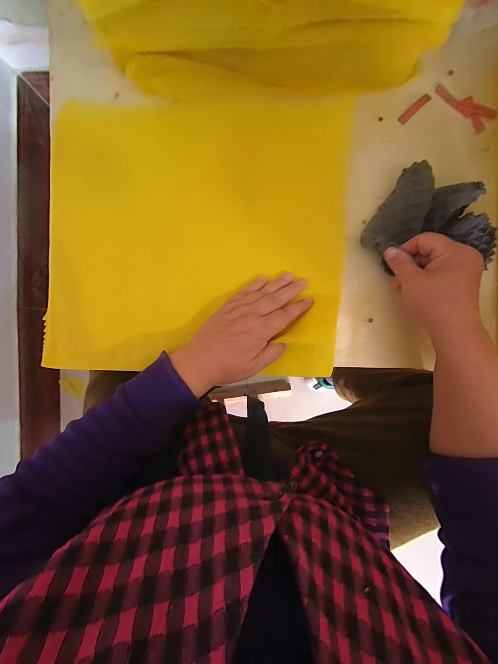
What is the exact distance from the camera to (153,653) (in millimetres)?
112

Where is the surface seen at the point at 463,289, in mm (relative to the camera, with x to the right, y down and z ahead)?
(202, -40, 224)

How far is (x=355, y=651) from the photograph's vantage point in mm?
129

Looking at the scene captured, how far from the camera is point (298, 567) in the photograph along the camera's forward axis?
0.14 m

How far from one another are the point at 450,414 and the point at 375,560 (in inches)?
5.91

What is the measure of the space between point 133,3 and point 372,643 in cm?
52.1

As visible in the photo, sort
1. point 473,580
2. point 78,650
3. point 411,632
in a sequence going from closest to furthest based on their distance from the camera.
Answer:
1. point 78,650
2. point 411,632
3. point 473,580

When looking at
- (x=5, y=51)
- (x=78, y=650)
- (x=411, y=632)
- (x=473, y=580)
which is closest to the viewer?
(x=78, y=650)

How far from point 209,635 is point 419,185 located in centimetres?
40.3

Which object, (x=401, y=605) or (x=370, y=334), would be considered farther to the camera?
(x=370, y=334)

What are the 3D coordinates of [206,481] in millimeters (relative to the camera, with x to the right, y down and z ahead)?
(-36, 126, 200)

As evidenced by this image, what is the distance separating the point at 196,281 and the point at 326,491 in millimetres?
287

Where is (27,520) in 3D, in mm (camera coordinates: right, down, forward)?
(-171, 145, 184)

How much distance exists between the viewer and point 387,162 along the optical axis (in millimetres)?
305

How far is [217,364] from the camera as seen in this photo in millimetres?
246

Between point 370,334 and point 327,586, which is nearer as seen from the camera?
point 327,586

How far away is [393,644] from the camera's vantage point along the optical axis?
0.14 meters

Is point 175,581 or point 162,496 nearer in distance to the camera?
point 175,581

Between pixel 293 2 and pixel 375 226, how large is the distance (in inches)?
8.97

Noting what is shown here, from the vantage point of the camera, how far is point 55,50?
325mm

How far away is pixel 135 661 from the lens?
109 millimetres

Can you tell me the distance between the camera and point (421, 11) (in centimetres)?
23.0

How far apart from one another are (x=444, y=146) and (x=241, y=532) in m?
0.46
